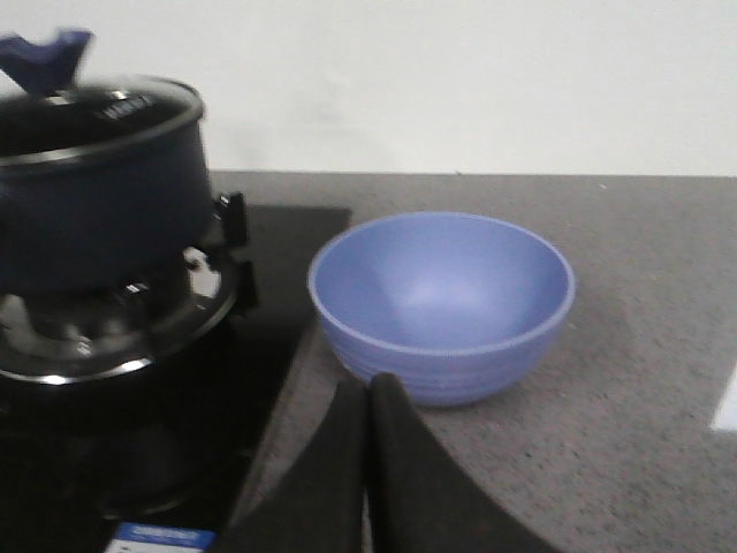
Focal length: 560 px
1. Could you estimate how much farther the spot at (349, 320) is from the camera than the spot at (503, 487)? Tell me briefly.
2.7 in, approximately.
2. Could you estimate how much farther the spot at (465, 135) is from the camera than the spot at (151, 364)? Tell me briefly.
9.6 in, approximately.
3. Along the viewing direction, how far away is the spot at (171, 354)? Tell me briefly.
14.5 in from the camera.
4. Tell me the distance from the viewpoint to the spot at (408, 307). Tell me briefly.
Roughly 15.3 in from the viewpoint.
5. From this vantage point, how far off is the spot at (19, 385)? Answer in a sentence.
It's 13.8 in away.
